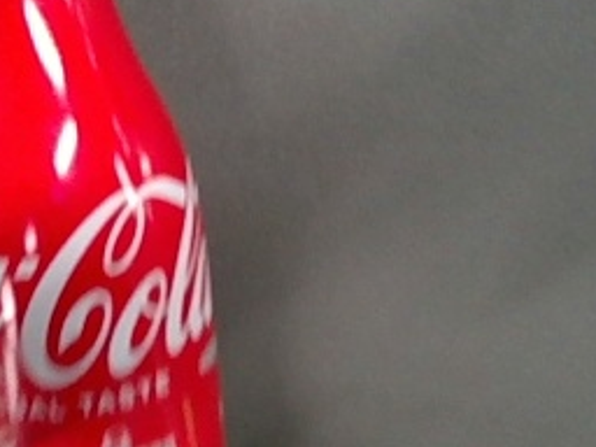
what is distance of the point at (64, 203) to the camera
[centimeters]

~14 cm

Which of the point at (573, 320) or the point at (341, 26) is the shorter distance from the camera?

The point at (341, 26)

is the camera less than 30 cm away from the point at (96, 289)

Yep

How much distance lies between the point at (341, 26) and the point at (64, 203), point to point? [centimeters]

~8 cm

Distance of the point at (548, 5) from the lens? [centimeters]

~21 cm

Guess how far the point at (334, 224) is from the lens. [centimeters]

~21 cm

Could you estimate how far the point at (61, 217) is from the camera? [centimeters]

~14 cm

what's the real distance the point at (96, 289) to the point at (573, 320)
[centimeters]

~13 cm

